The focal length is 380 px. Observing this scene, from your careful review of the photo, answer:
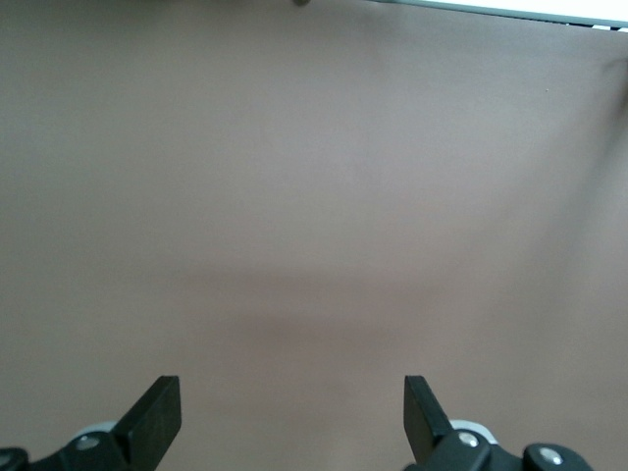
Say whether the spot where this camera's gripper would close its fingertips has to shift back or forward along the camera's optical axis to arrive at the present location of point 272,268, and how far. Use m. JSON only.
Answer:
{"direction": "forward", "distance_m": 0.461}

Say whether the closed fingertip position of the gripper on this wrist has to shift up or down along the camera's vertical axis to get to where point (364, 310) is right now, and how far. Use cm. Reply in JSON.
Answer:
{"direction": "down", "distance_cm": 5.6}

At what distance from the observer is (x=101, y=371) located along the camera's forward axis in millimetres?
640

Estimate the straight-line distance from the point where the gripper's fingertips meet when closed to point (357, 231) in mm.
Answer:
469

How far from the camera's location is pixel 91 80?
0.593m

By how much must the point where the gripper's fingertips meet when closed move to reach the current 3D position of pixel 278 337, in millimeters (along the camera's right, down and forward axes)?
(-55, 101, 473)

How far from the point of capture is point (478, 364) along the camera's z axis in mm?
645

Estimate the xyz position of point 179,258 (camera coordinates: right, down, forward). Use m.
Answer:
(-0.226, 0.031, 0.622)

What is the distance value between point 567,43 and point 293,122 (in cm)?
44.9

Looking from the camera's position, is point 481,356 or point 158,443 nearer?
point 158,443

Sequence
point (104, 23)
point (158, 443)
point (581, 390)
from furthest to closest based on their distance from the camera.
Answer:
point (581, 390), point (104, 23), point (158, 443)

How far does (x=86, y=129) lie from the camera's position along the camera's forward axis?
0.600 m

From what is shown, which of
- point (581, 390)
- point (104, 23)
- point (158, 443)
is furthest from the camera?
point (581, 390)

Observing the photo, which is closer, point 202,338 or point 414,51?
point 414,51

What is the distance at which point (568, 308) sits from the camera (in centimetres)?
63.7

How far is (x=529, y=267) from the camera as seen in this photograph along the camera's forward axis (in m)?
0.629

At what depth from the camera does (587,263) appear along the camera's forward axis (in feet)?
2.065

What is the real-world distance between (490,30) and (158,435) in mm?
691

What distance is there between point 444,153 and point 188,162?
0.411m

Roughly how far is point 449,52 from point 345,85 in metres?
0.172

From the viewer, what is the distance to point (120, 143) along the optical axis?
23.73 inches

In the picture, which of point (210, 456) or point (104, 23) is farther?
point (210, 456)

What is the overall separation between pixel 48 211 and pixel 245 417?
473 mm

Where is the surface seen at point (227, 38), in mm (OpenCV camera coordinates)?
(-140, -313, 588)

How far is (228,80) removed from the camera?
1.950ft

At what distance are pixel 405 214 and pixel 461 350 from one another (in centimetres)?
25.2

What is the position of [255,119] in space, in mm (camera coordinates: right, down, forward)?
(-97, -191, 601)
